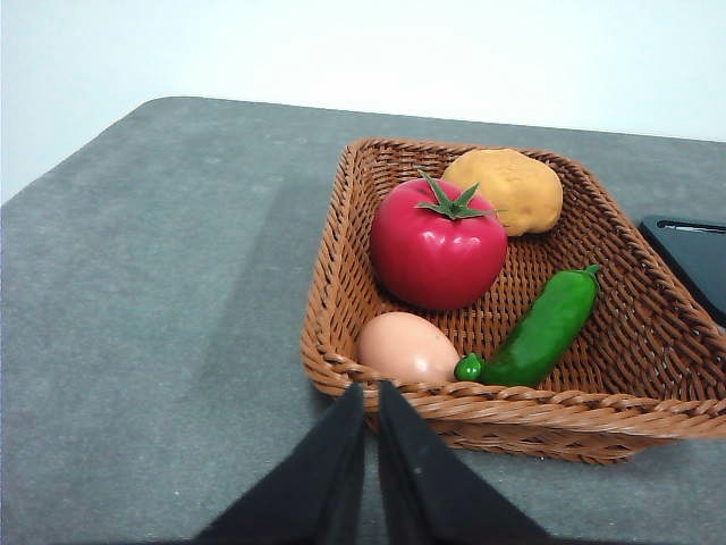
- Sideways distance, fingertips to the basket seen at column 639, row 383 (inches)? Tell me briefly.
- 5.4 inches to the right or so.
- Forward distance along the gripper's axis, fingertips to the yellow fruit (inches)? Answer in a sentence.
- That'd be 10.6 inches.
- Please say if the yellow fruit is on the left or right of the tool. Answer in a sentence.
- That's right.
